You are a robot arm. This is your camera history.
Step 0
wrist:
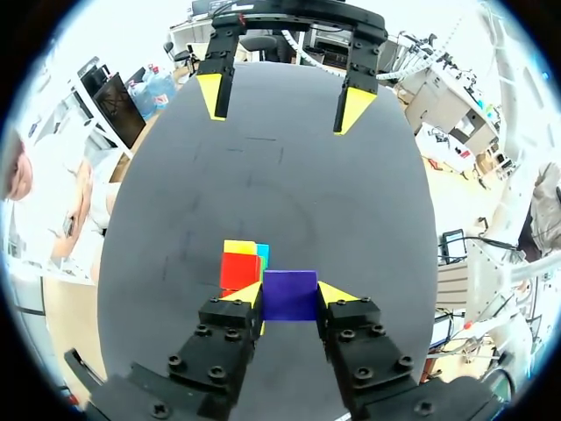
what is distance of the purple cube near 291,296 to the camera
9.8 centimeters

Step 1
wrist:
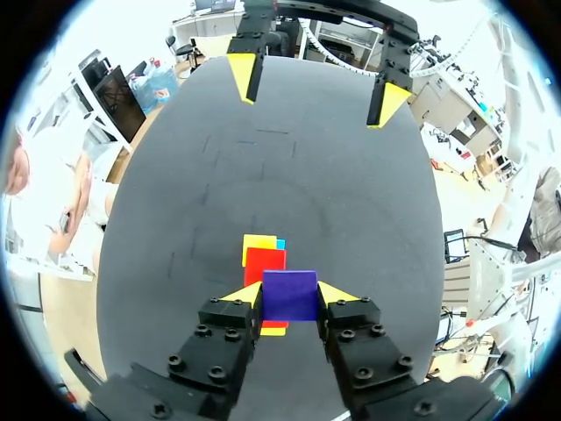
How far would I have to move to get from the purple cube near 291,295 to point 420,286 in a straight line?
29.6 centimeters

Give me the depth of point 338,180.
30.0 centimeters

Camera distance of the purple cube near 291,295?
9.8 centimeters

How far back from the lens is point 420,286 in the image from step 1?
25.3 centimeters

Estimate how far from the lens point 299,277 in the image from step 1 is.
10.1 centimeters

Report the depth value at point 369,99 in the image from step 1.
39.9 centimeters

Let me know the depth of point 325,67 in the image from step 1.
43.7 centimeters

